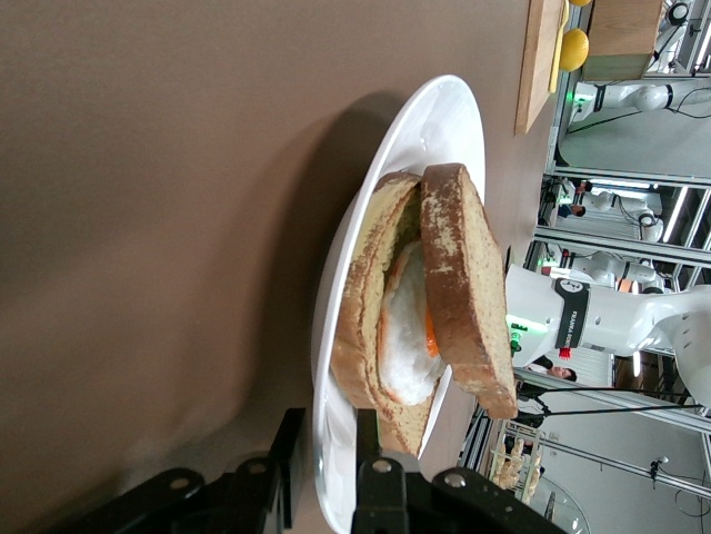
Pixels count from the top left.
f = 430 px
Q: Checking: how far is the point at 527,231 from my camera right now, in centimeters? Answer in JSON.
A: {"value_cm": 115.8}
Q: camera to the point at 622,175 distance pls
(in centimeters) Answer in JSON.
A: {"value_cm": 183.5}
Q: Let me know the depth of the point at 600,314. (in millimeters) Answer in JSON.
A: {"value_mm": 719}
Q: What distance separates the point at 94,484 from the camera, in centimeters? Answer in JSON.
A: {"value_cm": 10.5}
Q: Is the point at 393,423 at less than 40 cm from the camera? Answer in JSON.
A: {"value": true}
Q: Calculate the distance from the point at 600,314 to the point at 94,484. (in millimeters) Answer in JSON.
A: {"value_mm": 775}
